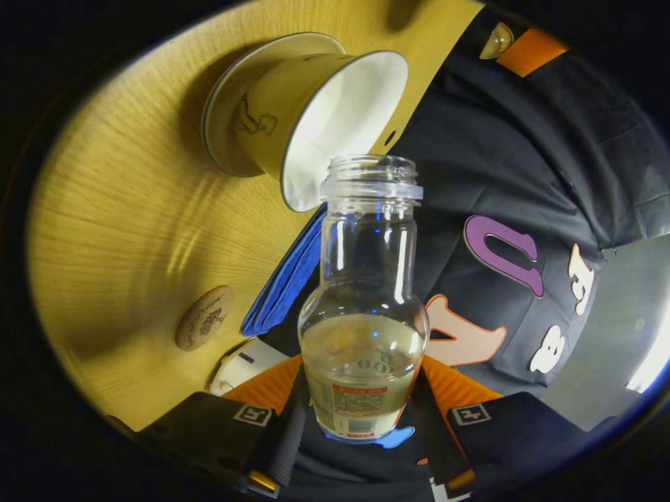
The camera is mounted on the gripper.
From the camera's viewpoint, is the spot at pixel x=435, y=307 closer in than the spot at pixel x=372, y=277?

No

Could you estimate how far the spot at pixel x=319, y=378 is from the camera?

86 mm

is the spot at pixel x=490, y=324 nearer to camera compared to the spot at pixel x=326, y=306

No

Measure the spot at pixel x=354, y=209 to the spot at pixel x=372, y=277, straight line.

30 mm

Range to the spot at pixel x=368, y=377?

77 mm

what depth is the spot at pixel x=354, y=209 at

79 mm

